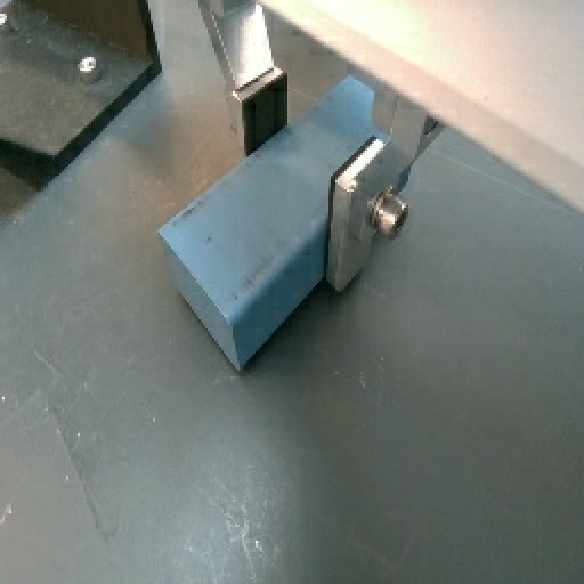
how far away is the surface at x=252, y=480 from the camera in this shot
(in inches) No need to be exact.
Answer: It's roughly 4 in from the lens.
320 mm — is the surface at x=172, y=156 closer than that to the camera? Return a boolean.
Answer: True
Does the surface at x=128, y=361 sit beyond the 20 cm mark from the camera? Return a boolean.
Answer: False
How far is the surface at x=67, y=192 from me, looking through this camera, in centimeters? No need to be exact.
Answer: It's roughly 17 cm from the lens.
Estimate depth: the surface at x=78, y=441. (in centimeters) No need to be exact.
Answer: Depth: 12 cm.
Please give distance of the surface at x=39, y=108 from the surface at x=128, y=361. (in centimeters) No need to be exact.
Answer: roughly 13 cm
